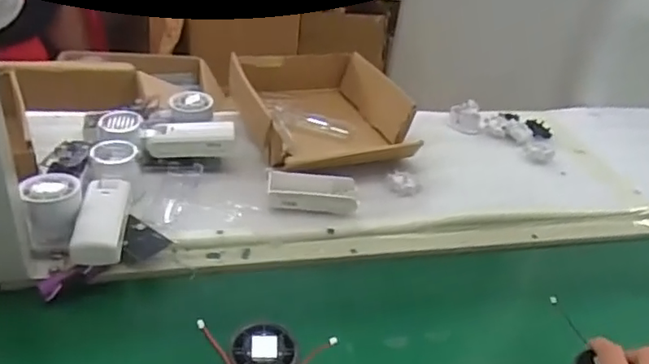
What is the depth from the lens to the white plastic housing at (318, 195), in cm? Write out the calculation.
Edge pixels: (267, 192), (358, 200)
Actual size across the line of sight ≈ 10.9 cm
Size in the image = √((358 − 267)² + (200 − 192)²) = 91 px
Focal length ≈ 580 px
Depth = focal length × actual size / size in the image = 580 × 10.9 / 91 = 69.5 cm
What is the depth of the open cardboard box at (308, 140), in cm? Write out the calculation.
Edge pixels: (237, 109), (416, 106)
Actual size across the line of sight ≈ 25.5 cm
Size in the image = √((416 − 237)² + (109 − 106)²) = 179 px
Depth = focal length × actual size / size in the image = 580 × 25.5 / 179 = 82.6 cm
